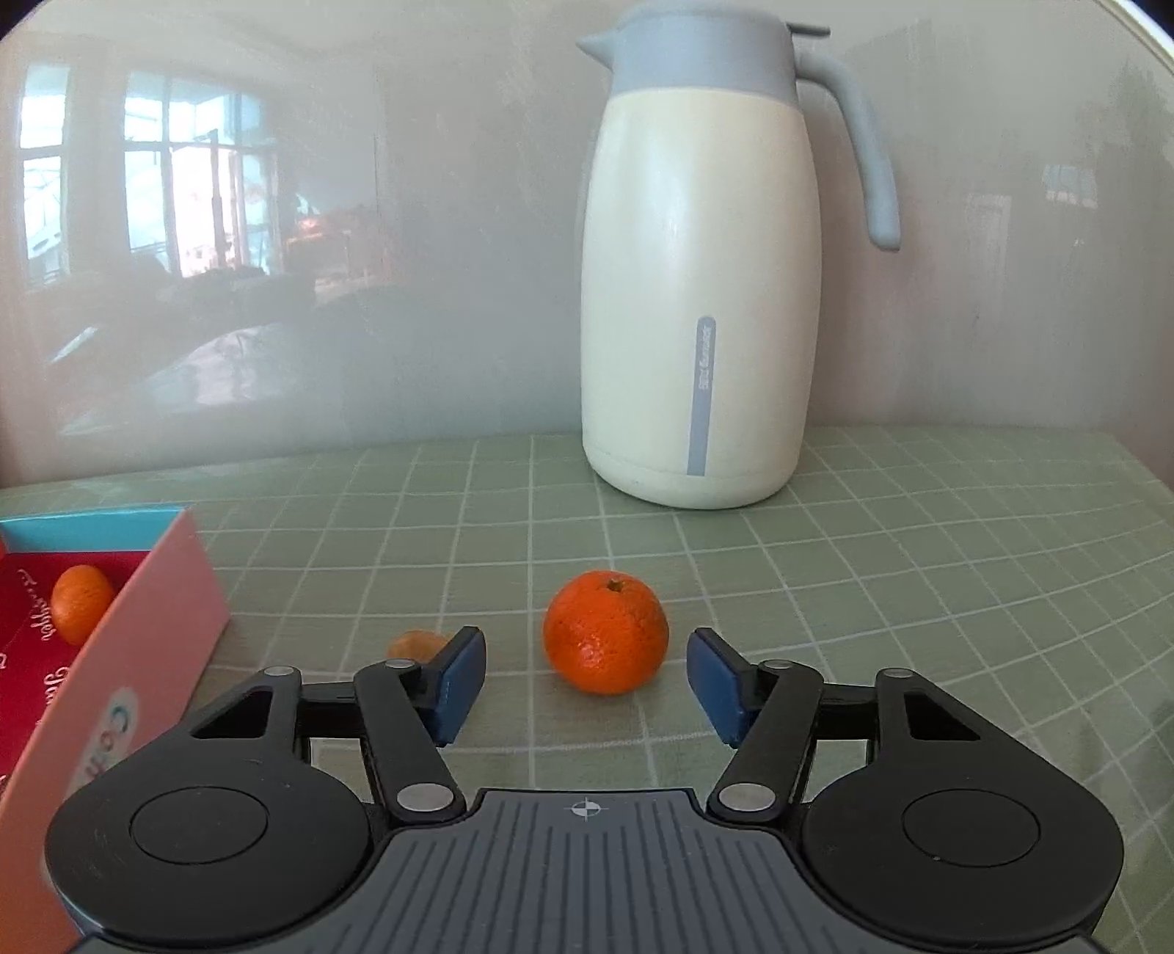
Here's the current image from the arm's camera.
Would the left-right distance between the small brownish fruit at (417, 645) and the orange at (606, 632) start shrinking if the small brownish fruit at (417, 645) rolled toward the right of the picture? yes
Would it be a mistake to describe the orange at (606, 632) as being to the left of the small brownish fruit at (417, 645) in this photo? yes
To protect a centred gripper from the red box at (140, 646), on which side should a bumper pad go, left or right? left
To drop the red box at (140, 646) out of the shot soonest, which way should the camera pan, left or right? right
